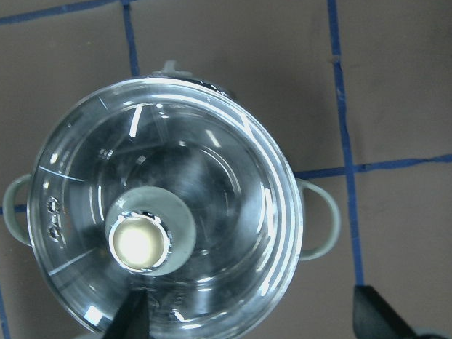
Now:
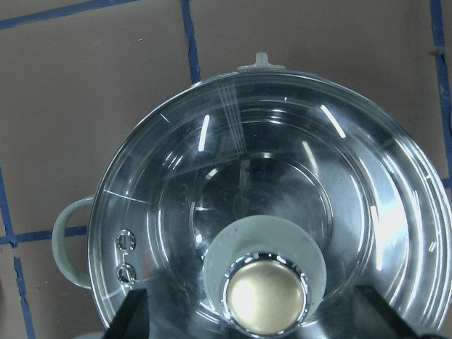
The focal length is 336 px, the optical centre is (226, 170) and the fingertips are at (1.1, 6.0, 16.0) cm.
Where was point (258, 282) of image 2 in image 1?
[137, 232]
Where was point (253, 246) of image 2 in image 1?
[139, 207]
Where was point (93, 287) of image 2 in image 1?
[32, 242]
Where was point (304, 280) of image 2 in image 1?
[170, 233]
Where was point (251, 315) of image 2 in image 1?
[130, 254]
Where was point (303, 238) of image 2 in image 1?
[177, 204]
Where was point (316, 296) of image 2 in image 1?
[183, 245]
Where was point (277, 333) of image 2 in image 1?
[145, 270]
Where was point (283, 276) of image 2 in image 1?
[153, 228]
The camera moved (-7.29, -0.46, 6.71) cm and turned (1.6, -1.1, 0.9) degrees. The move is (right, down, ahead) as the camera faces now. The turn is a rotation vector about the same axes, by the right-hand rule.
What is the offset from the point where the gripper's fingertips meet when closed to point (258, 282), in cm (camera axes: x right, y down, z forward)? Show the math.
Same point in image 1: (137, 232)
Lens distortion: small
With the camera's turn undone = (137, 232) rotated by (-1.6, 1.1, -0.9) degrees = (144, 243)
Parallax in x = 144 - 258 = -114 px
Pixels from centre = 144 - 226 = -82 px
Depth = (focal length * move right - pixels from centre * move ahead) / parallax = (336 * (-7.29) - (-82) * 6.71) / (-114) = (-2449.44 - (-550.22)) / (-114) = -1899.22 / (-114) = 16.7 cm
Right of the camera = (x - centre x) * depth / focal length = (258 - 226) * 16.7 / 336 = 1.6 cm
Down from the camera = (y - centre y) * depth / focal length = (282 - 170) * 16.7 / 336 = 5.6 cm
Offset = (right, down, depth) - fingertips = (1.6, 5.6, 16.7) - (1.1, 6.0, 16.0) = (0.5, -0.4, 0.7) cm
Between the fingers? maybe
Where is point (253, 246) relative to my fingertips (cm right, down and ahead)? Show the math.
Same point in image 1: (139, 207)
Lens distortion: small
With the camera's turn undone = (139, 207) rotated by (-1.6, 1.1, -0.9) degrees = (146, 218)
Parallax in x = 146 - 253 = -107 px
Pixels from centre = 146 - 226 = -80 px
Depth = (focal length * move right - pixels from centre * move ahead) / parallax = (336 * (-7.29) - (-80) * 6.71) / (-107) = (-2449.44 - (-536.8)) / (-107) = -1912.64 / (-107) = 17.9 cm
Right of the camera = (x - centre x) * depth / focal length = (253 - 226) * 17.9 / 336 = 1.4 cm
Down from the camera = (y - centre y) * depth / focal length = (246 - 170) * 17.9 / 336 = 4.0 cm
Offset = (right, down, depth) - fingertips = (1.4, 4.0, 17.9) - (1.1, 6.0, 16.0) = (0.3, -2.0, 1.9) cm
Between the fingers? no
